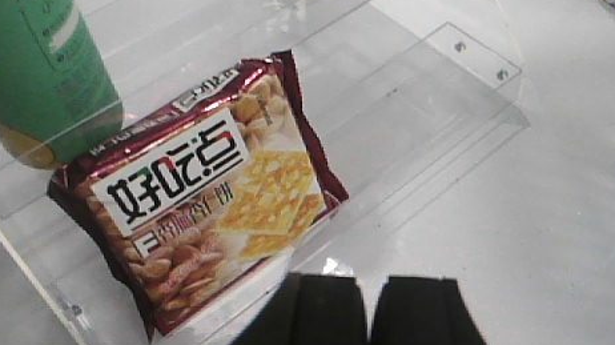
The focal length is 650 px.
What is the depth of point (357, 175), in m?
0.478
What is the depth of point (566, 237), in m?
0.441
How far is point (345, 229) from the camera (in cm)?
44.9
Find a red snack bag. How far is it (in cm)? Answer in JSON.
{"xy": [216, 183], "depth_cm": 36.2}
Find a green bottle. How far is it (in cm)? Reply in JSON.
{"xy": [23, 57], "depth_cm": 30.1}
